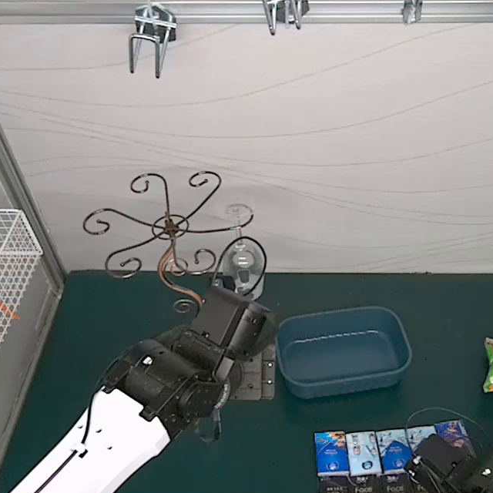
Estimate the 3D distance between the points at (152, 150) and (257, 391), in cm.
58.7
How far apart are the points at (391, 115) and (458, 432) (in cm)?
56.1
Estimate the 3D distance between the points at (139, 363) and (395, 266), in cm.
84.3
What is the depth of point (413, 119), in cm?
98.6
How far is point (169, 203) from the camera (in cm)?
90.1
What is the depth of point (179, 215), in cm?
88.1
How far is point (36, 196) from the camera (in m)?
1.098
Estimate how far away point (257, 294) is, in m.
0.982
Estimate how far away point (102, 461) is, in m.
0.452
